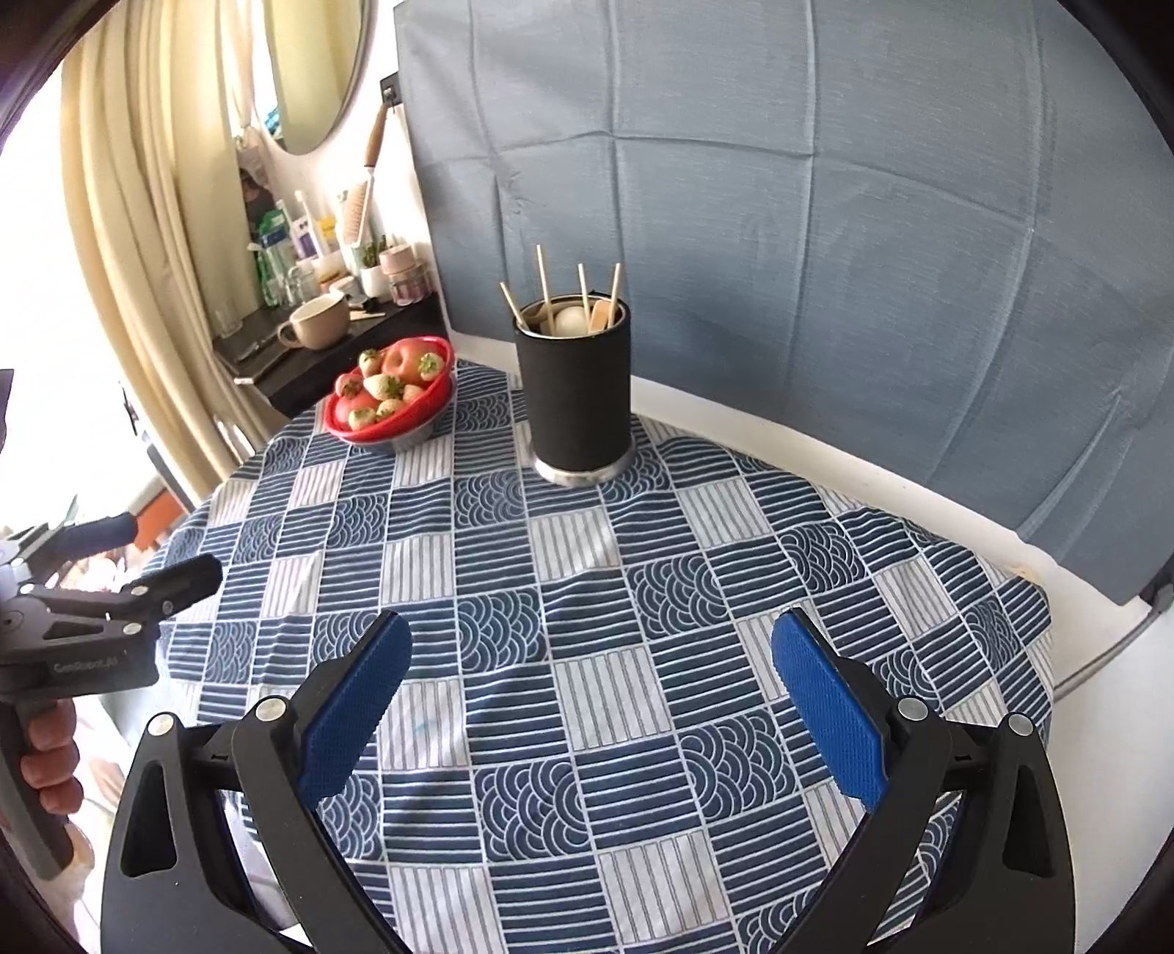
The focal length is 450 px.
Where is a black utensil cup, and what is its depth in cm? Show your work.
Location: (577, 382)
Edge pixels: (523, 394), (631, 391)
Span in pixels = sqrt((631 - 523)**2 + (394 - 391)**2) = 108 px
True span ~ 10.0 cm
Depth = focal length * true span / span in pixels = 450 * 10.0 / 108 = 41.7 cm
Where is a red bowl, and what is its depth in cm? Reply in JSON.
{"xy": [438, 392], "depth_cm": 47.8}
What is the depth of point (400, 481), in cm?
48.4
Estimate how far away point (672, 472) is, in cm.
46.0
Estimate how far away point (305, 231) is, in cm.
75.0
